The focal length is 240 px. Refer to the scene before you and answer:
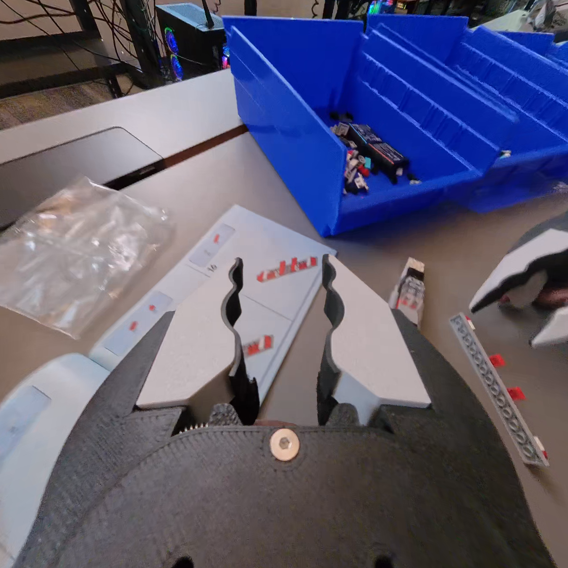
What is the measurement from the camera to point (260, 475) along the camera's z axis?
46 mm

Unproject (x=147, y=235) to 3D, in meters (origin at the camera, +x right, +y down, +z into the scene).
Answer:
(-0.134, -0.047, 0.234)

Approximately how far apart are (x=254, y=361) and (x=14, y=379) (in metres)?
0.162

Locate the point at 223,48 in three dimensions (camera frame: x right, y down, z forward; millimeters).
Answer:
(-351, -1366, 1385)

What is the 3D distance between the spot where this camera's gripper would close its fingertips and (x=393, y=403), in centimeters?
10.6

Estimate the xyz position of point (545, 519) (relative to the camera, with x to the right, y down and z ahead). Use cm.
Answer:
(17.5, 15.7, 16.0)

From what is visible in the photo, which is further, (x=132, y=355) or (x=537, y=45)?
(x=537, y=45)

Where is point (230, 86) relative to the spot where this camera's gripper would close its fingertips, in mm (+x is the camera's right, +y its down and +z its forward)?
(-94, -332, 267)

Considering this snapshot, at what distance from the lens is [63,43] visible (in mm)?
1279

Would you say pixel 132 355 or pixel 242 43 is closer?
pixel 132 355

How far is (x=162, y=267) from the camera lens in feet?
0.720

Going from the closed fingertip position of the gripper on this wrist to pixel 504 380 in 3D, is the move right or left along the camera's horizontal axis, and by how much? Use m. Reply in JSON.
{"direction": "right", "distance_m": 0.189}

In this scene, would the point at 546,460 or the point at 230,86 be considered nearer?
the point at 546,460

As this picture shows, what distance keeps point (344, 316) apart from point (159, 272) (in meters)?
0.187

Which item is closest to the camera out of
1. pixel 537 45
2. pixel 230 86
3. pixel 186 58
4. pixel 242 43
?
pixel 242 43

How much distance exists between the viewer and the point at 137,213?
243 millimetres

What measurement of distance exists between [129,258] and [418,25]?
1.821 ft

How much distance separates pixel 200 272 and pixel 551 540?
315 mm

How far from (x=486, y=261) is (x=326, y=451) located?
0.325 m

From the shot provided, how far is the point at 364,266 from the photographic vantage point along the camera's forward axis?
0.823 ft

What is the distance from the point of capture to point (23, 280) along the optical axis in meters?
0.197

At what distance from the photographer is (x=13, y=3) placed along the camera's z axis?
121.7 centimetres

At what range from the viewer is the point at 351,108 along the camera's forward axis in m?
0.400

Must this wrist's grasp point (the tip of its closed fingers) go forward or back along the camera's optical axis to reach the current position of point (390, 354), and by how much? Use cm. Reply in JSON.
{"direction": "back", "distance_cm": 7.8}

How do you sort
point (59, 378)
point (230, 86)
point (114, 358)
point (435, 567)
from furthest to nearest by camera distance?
point (230, 86), point (114, 358), point (59, 378), point (435, 567)

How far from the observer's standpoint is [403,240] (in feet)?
0.910

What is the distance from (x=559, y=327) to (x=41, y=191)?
0.469m
